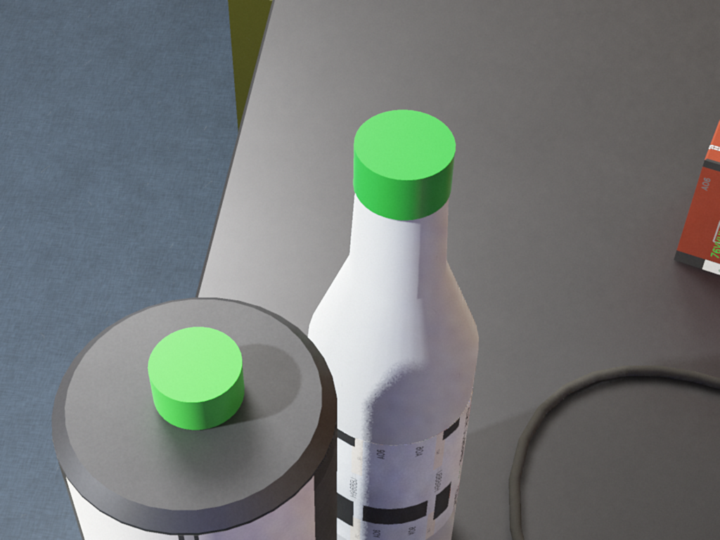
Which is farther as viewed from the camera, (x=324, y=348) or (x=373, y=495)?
(x=373, y=495)

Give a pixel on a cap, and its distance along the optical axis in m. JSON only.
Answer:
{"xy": [197, 377], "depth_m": 0.314}

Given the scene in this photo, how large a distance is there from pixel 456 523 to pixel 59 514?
1025 mm

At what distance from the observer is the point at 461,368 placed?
42.8cm

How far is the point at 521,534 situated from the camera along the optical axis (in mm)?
542

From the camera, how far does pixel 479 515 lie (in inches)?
21.77

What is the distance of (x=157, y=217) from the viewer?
1.793 m

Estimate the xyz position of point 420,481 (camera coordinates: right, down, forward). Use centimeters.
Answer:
(2.2, 7.8, 46.3)

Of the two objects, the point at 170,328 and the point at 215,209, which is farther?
the point at 215,209

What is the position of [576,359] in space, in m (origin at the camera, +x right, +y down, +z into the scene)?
(0.105, 0.043, 0.610)

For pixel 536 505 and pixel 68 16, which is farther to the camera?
pixel 68 16

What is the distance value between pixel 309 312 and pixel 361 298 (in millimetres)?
221

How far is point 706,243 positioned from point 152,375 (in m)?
0.394

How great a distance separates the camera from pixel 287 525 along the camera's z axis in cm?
32.0

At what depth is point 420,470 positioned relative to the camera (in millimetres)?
456

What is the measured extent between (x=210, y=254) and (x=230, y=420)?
33.6 centimetres

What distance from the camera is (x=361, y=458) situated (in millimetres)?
450

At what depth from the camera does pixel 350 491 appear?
0.471 m
